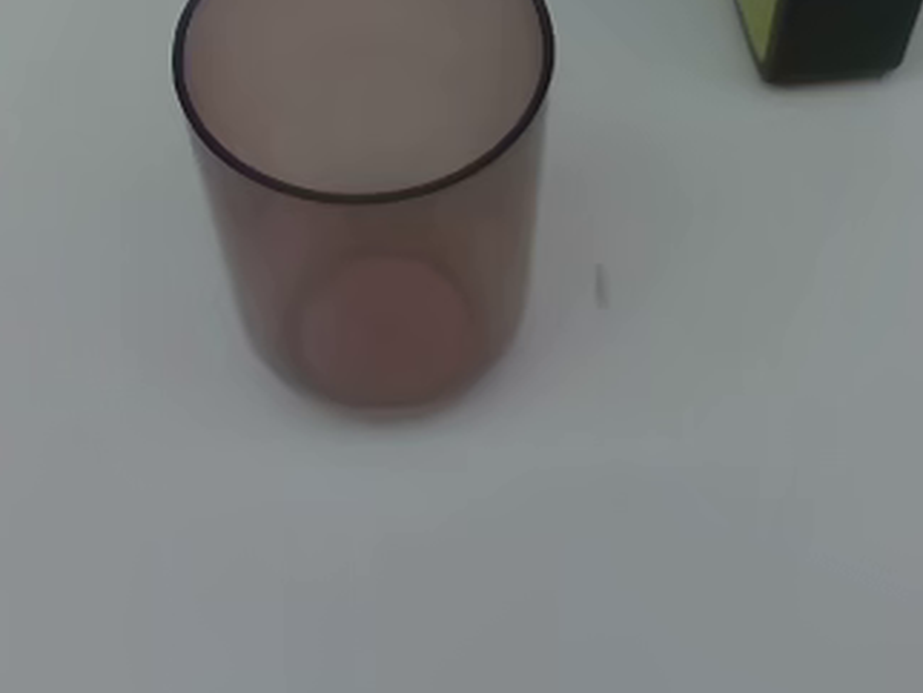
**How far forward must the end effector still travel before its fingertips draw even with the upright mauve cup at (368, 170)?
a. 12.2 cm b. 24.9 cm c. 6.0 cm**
b

